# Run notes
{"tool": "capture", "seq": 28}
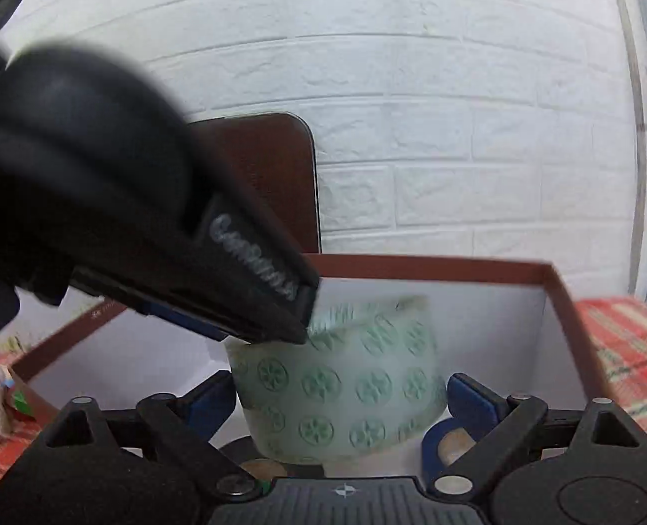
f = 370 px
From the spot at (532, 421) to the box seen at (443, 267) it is sixteen centimetres.
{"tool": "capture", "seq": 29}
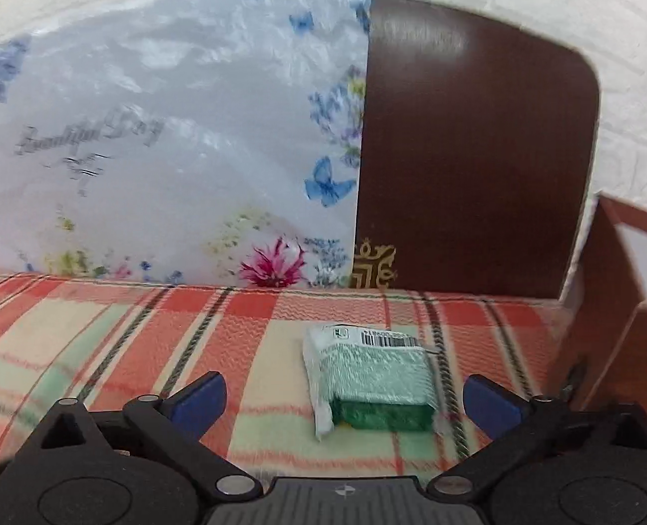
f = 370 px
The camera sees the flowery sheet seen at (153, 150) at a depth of twenty-five centimetres.
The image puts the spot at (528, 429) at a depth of seven centimetres.
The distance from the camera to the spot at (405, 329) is twenty-three centimetres.
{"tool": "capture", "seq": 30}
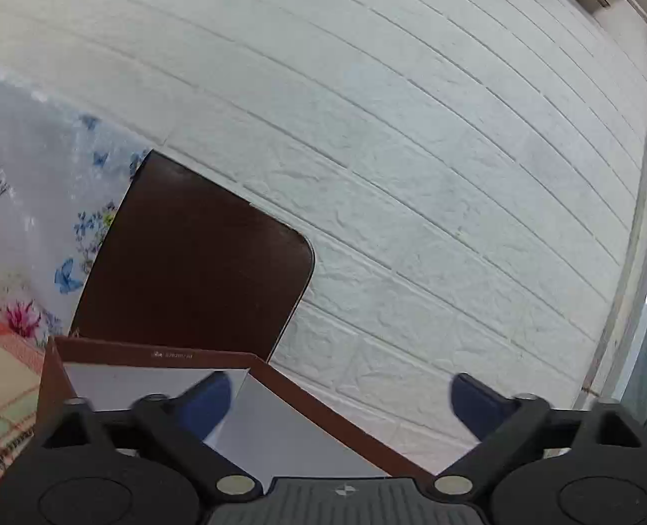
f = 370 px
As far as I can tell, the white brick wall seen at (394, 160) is thirty-eight centimetres from the camera.
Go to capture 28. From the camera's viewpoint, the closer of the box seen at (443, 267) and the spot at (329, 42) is the box seen at (443, 267).
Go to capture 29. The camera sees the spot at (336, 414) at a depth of fifteen centimetres.
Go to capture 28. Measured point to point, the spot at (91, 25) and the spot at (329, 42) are thirty centimetres apart.
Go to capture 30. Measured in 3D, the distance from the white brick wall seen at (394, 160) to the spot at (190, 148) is twenty-one centimetres.
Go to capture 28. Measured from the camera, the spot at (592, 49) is thirty-four centimetres away.
